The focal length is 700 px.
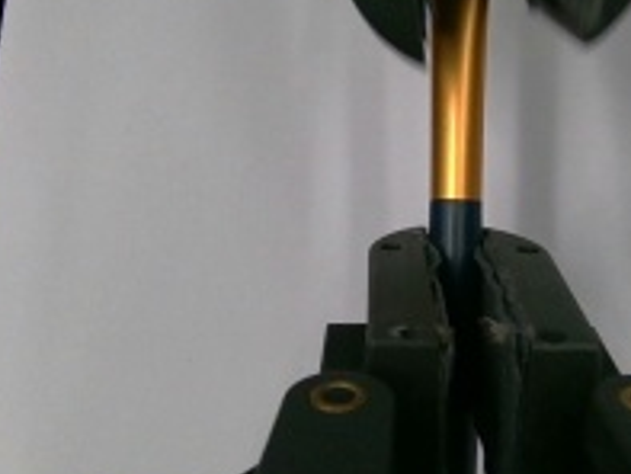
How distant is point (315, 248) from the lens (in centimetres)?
14.1

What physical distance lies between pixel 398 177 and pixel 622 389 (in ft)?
0.264

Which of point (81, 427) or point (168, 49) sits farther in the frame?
point (168, 49)

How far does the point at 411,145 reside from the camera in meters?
0.143

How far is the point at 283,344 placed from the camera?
0.136 m

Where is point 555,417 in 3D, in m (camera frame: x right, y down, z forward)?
(0.025, 0.019, 0.070)

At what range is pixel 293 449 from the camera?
0.206ft

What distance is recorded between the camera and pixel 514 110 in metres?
0.141

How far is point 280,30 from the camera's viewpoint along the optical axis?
0.157 metres

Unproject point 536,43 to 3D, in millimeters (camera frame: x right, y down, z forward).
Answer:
(47, -42, 145)

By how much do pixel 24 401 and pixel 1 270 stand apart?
0.093ft

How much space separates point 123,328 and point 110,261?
0.015 metres

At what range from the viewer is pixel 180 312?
14.2 cm

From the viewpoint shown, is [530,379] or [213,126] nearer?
[530,379]

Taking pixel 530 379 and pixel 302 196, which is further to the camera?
pixel 302 196

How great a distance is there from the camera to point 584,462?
7.0 cm

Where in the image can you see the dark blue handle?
(453, 222)
